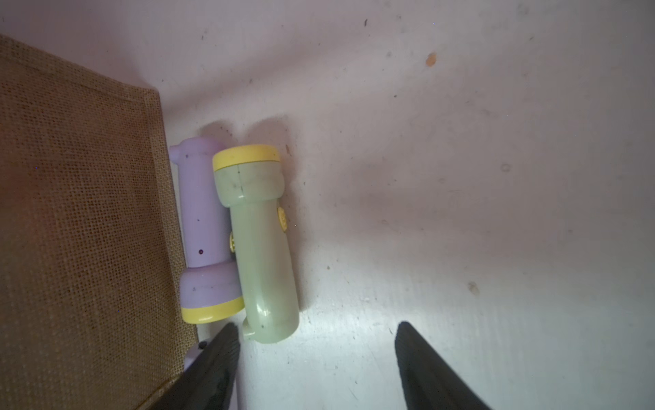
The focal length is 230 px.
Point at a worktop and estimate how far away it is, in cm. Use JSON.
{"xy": [460, 177], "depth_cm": 14.5}
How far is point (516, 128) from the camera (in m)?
0.136
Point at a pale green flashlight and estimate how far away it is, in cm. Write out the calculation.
Position in the image: (258, 248)
Edges: (243, 146), (279, 341)
Apparent span = √((279 - 243)² + (341 - 146)²) = 198 px
Actual span ≈ 11.8 cm
Depth = focal length × actual span / apparent span = 230 × 11.8 / 198 = 13.7 cm
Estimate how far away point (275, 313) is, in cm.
14.9
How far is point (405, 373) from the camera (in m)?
0.089
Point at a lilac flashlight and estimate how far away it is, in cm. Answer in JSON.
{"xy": [204, 219], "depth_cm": 15.9}
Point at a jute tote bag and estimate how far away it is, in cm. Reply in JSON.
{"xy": [78, 212], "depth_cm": 15.2}
